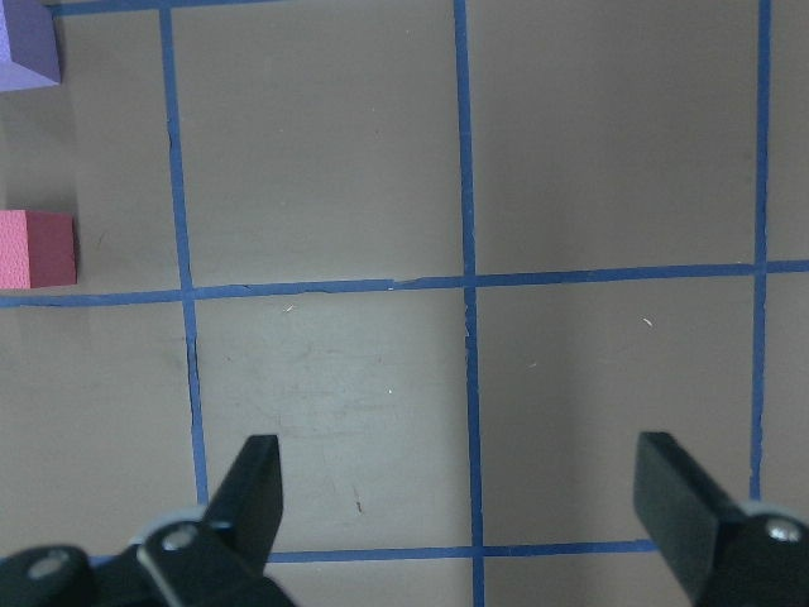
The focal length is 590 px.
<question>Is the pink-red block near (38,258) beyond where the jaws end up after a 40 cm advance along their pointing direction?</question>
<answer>No.</answer>
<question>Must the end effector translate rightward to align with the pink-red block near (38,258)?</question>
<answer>No.</answer>
